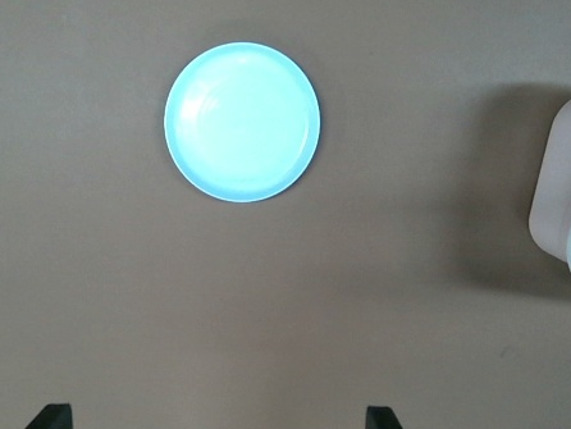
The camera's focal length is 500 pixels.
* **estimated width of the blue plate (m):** 0.18
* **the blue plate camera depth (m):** 0.60
